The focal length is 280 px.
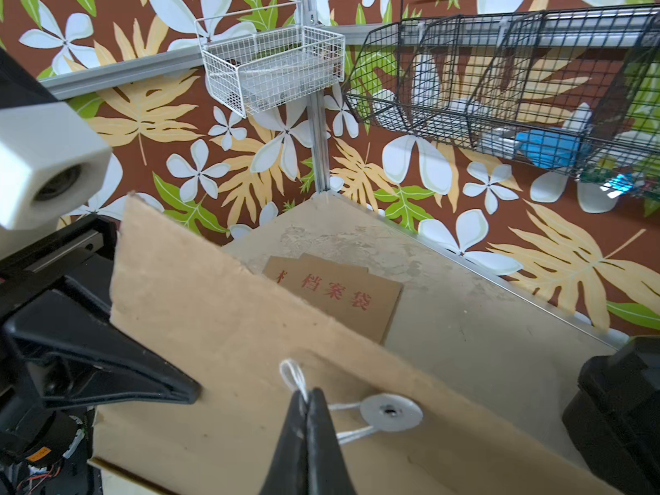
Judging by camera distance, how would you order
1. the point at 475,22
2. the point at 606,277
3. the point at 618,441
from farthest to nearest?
the point at 606,277 > the point at 475,22 > the point at 618,441

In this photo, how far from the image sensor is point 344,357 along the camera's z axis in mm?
101

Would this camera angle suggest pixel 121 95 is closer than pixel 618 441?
No

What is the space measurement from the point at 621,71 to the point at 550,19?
10.1cm

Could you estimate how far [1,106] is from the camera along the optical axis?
2.76 inches

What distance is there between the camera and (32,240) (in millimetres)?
123

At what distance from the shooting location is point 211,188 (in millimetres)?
699

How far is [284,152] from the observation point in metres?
0.81

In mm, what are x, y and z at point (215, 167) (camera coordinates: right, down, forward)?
(-295, -190, 683)

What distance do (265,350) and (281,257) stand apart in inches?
22.78

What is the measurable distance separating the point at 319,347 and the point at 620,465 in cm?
40.9

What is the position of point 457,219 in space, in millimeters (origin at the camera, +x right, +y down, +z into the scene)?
(276, -57, 638)

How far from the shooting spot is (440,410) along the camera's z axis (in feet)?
0.35

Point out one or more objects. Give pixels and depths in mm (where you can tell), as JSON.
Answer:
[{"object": "round grey disc", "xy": [390, 411], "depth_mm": 111}, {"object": "white string", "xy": [292, 373]}]

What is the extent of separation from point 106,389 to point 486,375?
19.38 inches

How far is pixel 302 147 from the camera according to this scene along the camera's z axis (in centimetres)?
84.6

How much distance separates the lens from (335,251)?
68.6 centimetres

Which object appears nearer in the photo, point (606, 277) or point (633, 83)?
point (633, 83)
